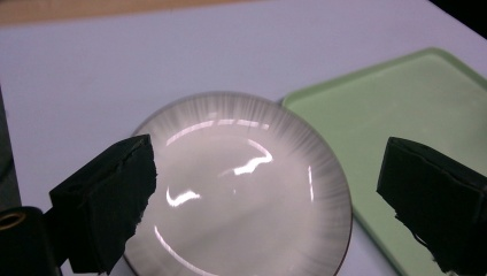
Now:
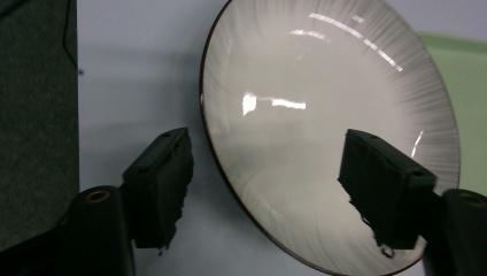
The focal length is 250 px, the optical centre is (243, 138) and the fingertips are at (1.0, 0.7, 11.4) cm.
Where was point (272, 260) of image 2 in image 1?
out of view
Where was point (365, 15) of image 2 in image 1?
[235, 108]
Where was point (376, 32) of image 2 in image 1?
[249, 114]
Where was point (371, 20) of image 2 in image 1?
[241, 108]
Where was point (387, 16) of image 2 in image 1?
[250, 102]
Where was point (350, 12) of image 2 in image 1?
[224, 110]
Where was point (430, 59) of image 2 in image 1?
[293, 115]
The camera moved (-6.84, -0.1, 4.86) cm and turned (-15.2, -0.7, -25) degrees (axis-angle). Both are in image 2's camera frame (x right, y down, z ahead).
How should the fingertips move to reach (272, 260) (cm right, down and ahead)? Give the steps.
Same point in image 1: out of view, so can't triangulate
Estimated depth ≈ 13.8 cm
Right of the camera = (x - centre x) * depth / focal length = (272 - 243) * 13.8 / 250 = 1.6 cm
Down from the camera = (y - centre y) * depth / focal length = (260 - 138) * 13.8 / 250 = 6.7 cm
From the fingertips = (right, down, depth) - fingertips = (1.6, 6.7, 13.8) - (1.0, 0.7, 11.4) = (0.6, 6.0, 2.4) cm
Would the fingertips close on that exact spot? no
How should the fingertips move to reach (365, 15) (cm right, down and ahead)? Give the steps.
Same point in image 1: (235, 108)
Lens distortion: small
With the camera's turn undone = (235, 108) rotated by (15.2, 0.7, 25) degrees = (267, 39)
Disparity in x = 267 - 365 = -98 px
Pixels from centre = 267 - 243 = 24 px
Depth = (focal length * move right - pixels from centre * move ahead) / disparity = (250 * (-6.84) - 24 * 4.86) / (-98) = (-1710 - 116.64) / (-98) = -1826.64 / (-98) = 18.6 cm
Right of the camera = (x - centre x) * depth / focal length = (365 - 243) * 18.6 / 250 = 9.1 cm
Down from the camera = (y - centre y) * depth / focal length = (15 - 138) * 18.6 / 250 = -9.2 cm
From the fingertips = (right, down, depth) - fingertips = (9.1, -9.2, 18.6) - (1.0, 0.7, 11.4) = (8.1, -9.9, 7.2) cm
Would the fingertips close on that exact spot? no
